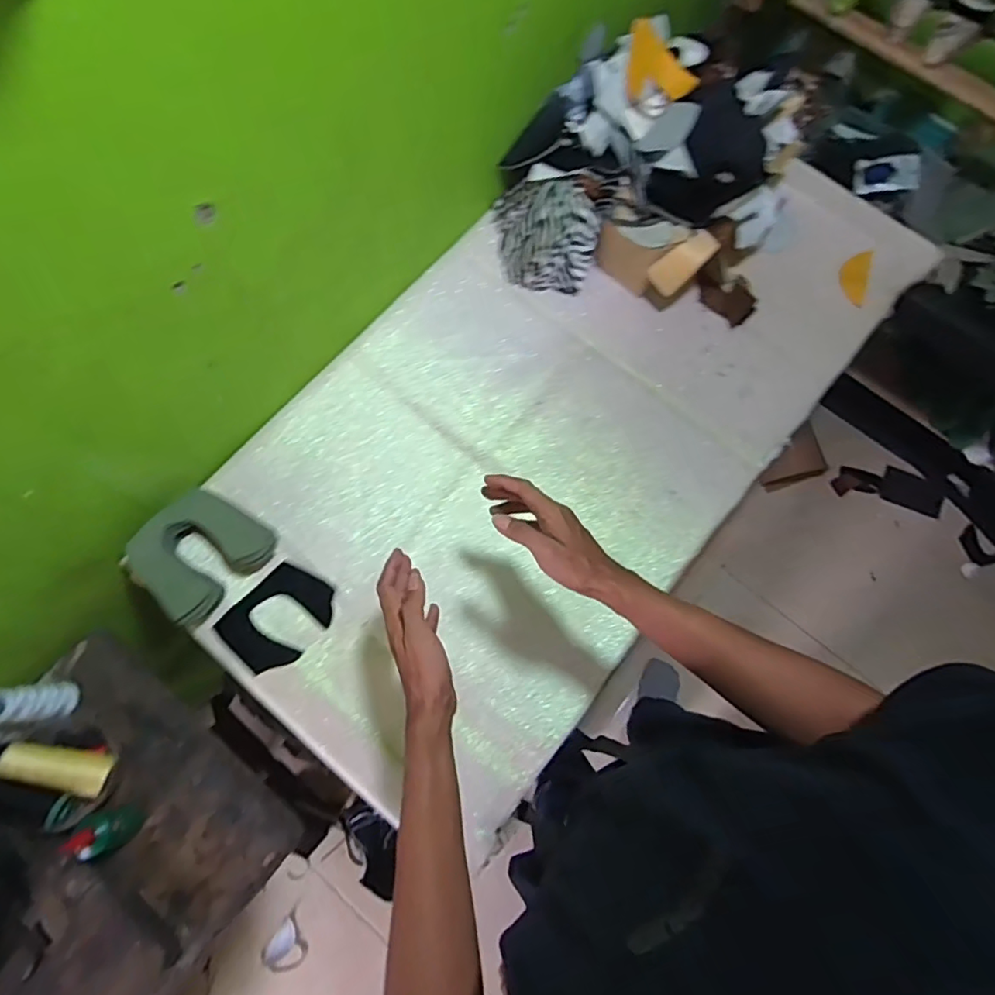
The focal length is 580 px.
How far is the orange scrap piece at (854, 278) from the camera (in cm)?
95.0
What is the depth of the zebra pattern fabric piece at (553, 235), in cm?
90.4
